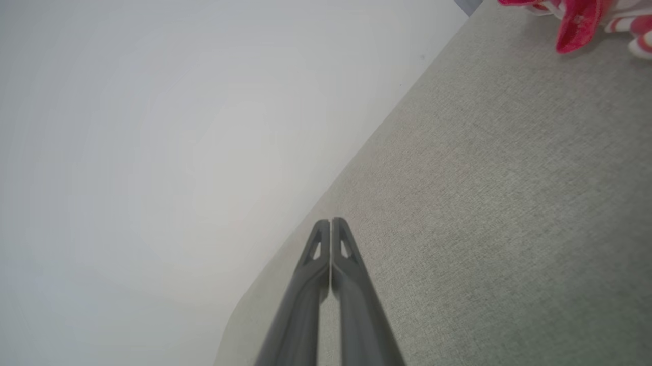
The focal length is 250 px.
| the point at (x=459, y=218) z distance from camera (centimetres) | 19.4 |
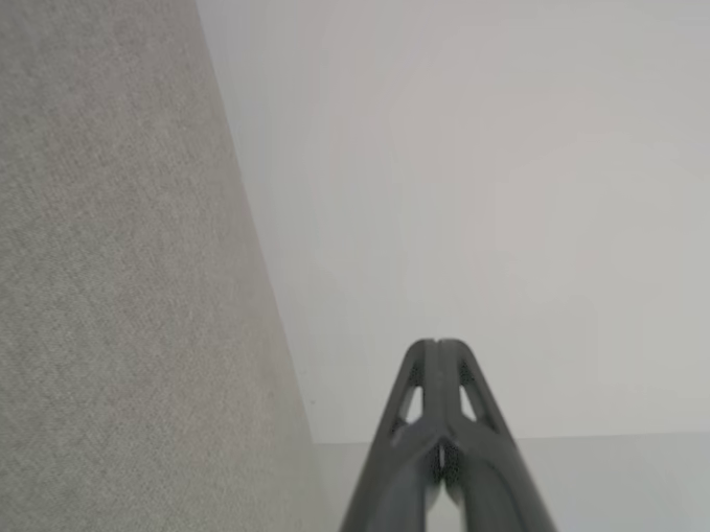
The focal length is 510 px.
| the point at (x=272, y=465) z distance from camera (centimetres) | 44.5 |
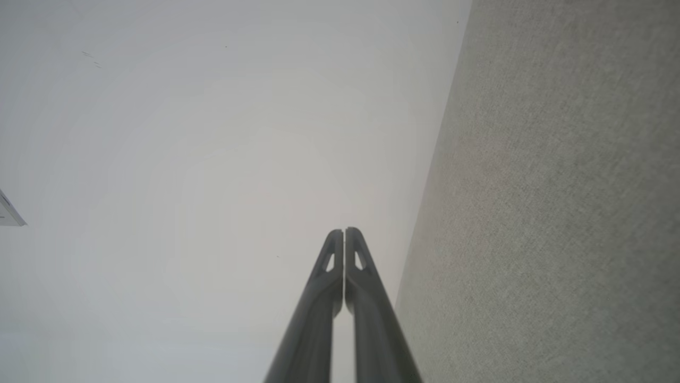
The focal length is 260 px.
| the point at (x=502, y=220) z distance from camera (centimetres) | 22.4 |
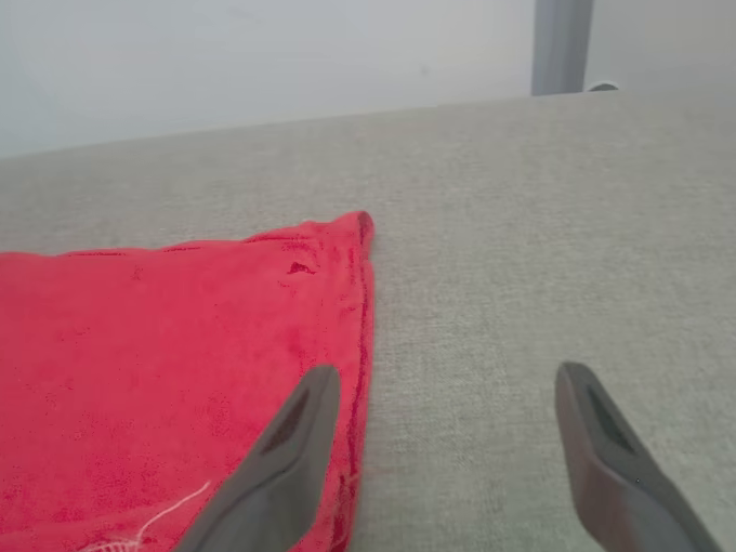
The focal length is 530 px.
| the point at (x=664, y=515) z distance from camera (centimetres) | 6.9 |
